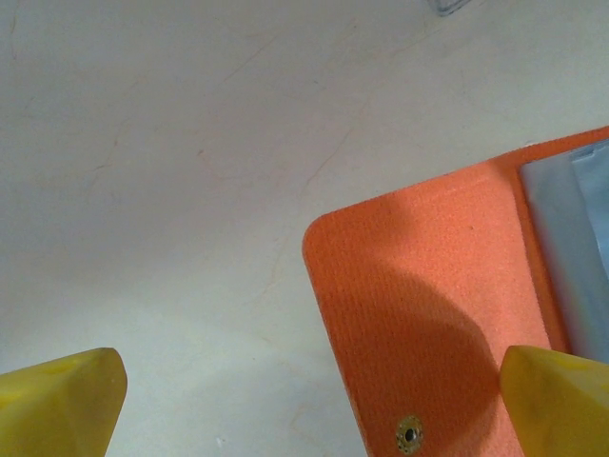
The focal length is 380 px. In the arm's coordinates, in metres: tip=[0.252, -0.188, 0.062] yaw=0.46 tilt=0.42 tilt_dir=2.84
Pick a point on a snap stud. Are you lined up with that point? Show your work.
Snap stud: at (409, 435)
Spot straight below the gripper: (349, 302)
Gap right in the picture ~ 0.026 m
Gap up in the picture ~ -0.007 m
Picture right, in the arm's axes = (cos(yaw), sin(yaw)) = (cos(0.46), sin(0.46)) = (0.896, 0.444)
Picture up, in the arm's axes = (-sin(yaw), cos(yaw)) = (-0.444, 0.896)
Move = gap right * picture right + gap up * picture up = 0.026 * (0.896, 0.444) + (-0.007) * (-0.444, 0.896) = (0.026, 0.005) m
New position = tip + move = (0.252, -0.188) + (0.026, 0.005) = (0.278, -0.183) m
Distance to move = sqrt(0.026**2 + 0.005**2) = 0.026 m
Lined up (within 0.02 m)? 0.026 >= 0.02, so no
